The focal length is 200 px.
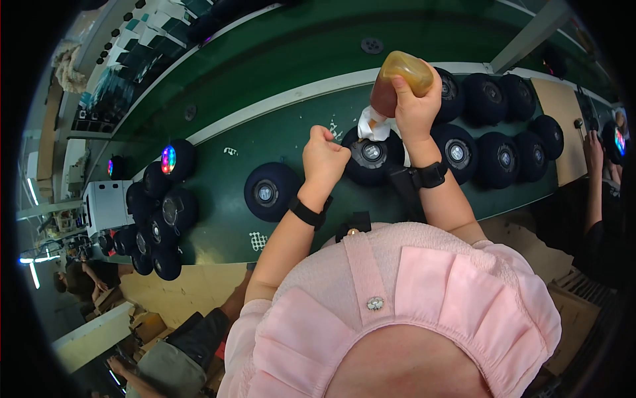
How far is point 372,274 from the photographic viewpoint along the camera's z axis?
19.2cm

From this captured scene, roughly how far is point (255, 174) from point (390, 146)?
0.286 metres

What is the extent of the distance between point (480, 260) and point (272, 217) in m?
0.390

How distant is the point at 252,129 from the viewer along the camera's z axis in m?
0.506

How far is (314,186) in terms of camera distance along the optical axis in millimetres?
312

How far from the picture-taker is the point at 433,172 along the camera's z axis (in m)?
0.280

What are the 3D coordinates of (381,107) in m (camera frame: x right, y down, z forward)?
(0.079, -0.136, 0.266)

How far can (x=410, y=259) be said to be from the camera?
0.188 m

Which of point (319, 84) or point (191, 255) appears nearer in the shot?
point (319, 84)

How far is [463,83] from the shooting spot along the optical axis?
0.356 meters

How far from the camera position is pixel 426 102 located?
0.750 ft

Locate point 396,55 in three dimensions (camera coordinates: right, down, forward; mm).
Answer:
(87, -182, 197)

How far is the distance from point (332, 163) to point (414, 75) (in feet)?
0.593

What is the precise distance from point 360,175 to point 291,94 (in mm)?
289

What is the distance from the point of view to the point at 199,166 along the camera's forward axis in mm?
551

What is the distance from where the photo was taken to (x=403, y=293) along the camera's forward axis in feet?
0.555

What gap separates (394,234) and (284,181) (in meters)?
0.274

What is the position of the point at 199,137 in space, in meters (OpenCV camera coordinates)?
(-0.409, -0.205, 0.534)

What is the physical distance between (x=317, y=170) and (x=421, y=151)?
162mm
